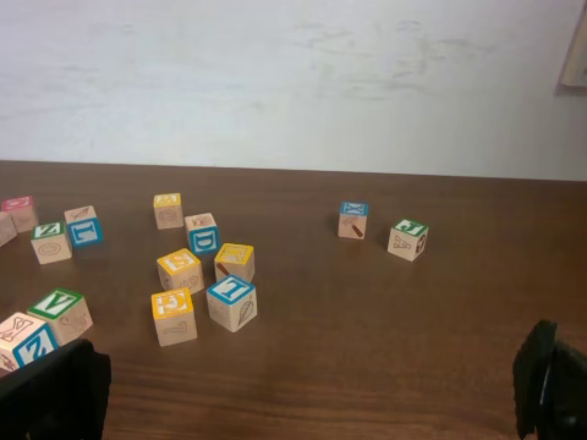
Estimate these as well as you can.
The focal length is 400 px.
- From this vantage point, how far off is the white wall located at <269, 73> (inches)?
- 21.9in
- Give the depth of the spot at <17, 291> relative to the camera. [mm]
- 368mm
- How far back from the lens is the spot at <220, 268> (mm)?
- 365mm
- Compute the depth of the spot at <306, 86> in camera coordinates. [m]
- 0.564m
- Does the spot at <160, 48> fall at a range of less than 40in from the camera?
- Yep
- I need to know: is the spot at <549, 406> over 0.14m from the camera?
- Nope
